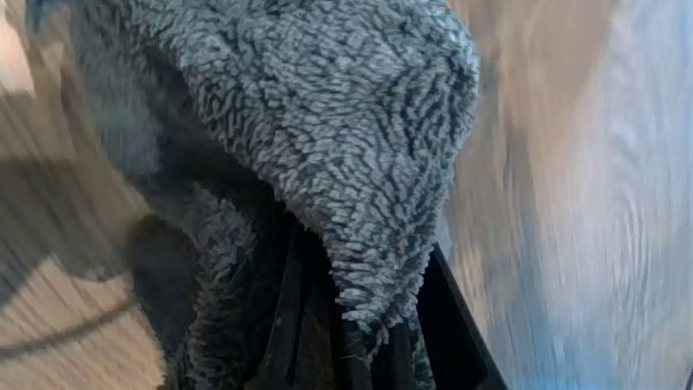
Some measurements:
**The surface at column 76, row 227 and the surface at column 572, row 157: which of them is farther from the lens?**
surface at column 572, row 157

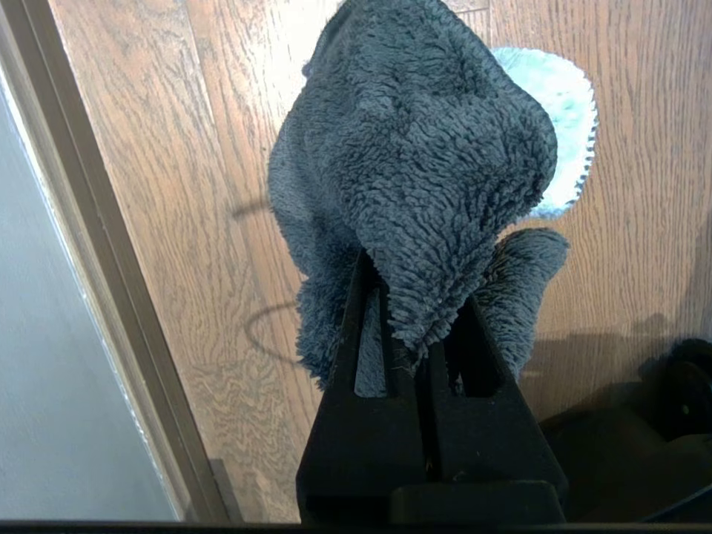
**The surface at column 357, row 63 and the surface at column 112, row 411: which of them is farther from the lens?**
surface at column 112, row 411

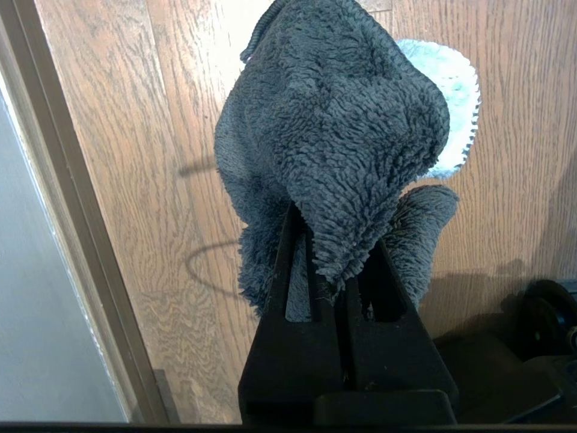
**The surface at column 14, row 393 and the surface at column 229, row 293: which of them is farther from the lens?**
surface at column 229, row 293

